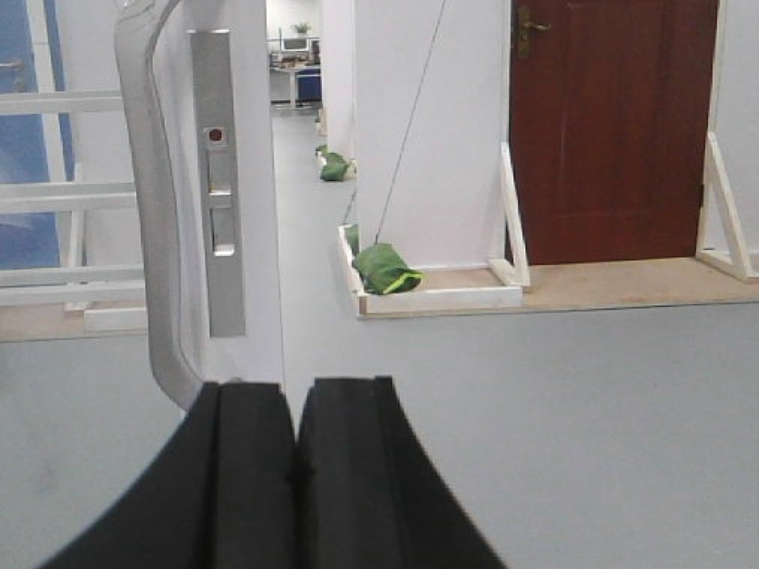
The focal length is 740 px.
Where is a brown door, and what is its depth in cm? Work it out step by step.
Pixel: (611, 81)
Endpoints: (511, 87), (709, 92)
Size in pixels = √((709 - 511)² + (92 - 87)²) = 198 px
Real size ≈ 77.7 cm
Depth = focal length · real size / size in pixels = 740 · 77.7 / 198 = 290.4 cm
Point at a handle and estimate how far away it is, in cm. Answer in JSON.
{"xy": [151, 169], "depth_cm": 47.0}
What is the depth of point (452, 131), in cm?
303.5
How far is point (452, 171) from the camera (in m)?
3.09
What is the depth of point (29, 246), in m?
0.53
